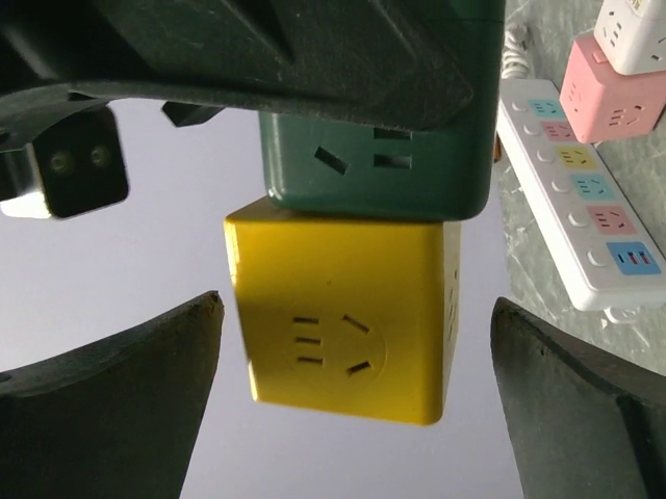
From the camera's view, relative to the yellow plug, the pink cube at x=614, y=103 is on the right.
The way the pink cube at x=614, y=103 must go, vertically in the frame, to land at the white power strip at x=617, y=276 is down.
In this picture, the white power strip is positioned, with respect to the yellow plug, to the right.
